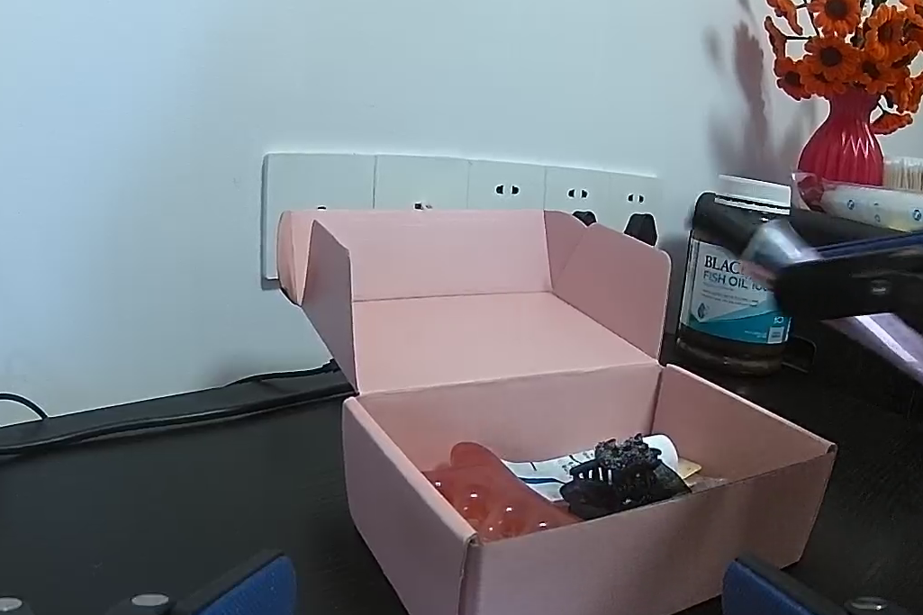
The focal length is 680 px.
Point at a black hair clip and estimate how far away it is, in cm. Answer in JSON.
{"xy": [624, 473], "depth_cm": 26.6}
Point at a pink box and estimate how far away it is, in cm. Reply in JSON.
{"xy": [504, 330], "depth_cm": 36.3}
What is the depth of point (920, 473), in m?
0.389
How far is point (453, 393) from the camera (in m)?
0.297
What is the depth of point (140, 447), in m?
0.339
